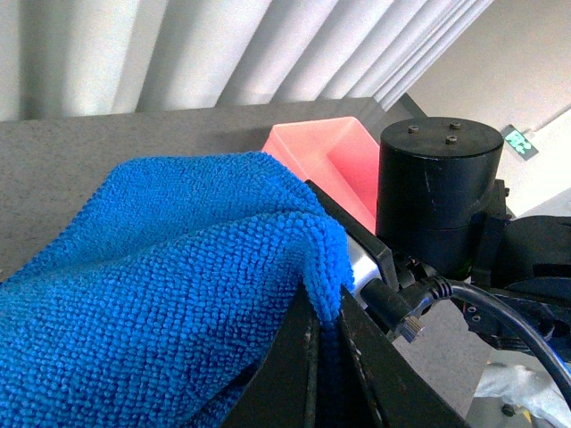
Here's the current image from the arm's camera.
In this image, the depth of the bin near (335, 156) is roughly 0.741 m.
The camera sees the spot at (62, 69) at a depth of 0.401 m.
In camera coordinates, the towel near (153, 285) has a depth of 0.098 m.
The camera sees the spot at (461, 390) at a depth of 0.552 m.
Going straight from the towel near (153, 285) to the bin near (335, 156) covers 0.674 m.
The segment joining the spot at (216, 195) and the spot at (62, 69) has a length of 0.378 m.
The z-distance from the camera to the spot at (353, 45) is 0.758 m.
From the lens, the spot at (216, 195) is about 0.143 m away.
